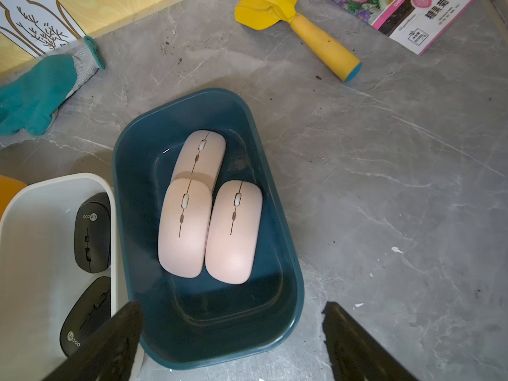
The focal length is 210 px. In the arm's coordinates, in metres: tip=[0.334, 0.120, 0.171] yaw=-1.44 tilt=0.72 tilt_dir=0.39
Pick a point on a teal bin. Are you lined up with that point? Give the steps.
Teal bin: pixel (211, 322)
Where the gripper would land if lowered straight down: (257, 271)
Error right in the image ≈ -0.053 m
Error up in the image ≈ -0.052 m
Image right, in the arm's axes = (cos(yaw), sin(yaw)) = (cos(-1.44), sin(-1.44)) = (0.130, -0.991)
Image up, in the arm's axes = (-sin(yaw), cos(yaw)) = (0.991, 0.130)
Move = error right × image right + error up × image up = -0.053 × (0.130, -0.991) + (-0.052) × (0.991, 0.130) = (-0.058, 0.046) m
Goal = tip + move = (0.334, 0.120) + (-0.058, 0.046) = (0.276, 0.166) m
Distance to move = √((-0.058)² + 0.046²) = 0.074 m
Lined up (within 0.02 m)? 0.074 ≥ 0.02, so no
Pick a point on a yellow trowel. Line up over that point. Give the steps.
Yellow trowel: pixel (257, 13)
Where the gripper would land if lowered straight down: (257, 271)
Error right in the image ≈ 0.010 m
Error up in the image ≈ 0.316 m
Image right, in the arm's axes = (cos(yaw), sin(yaw)) = (cos(-1.44), sin(-1.44)) = (0.130, -0.991)
Image up, in the arm's axes = (-sin(yaw), cos(yaw)) = (0.991, 0.130)
Move = error right × image right + error up × image up = 0.010 × (0.130, -0.991) + 0.316 × (0.991, 0.130) = (0.314, 0.031) m
Goal = tip + move = (0.334, 0.120) + (0.314, 0.031) = (0.648, 0.151) m
Distance to move = √(0.314² + 0.031²) = 0.316 m
Lined up to begin with (within 0.02 m)? 0.316 ≥ 0.02, so no
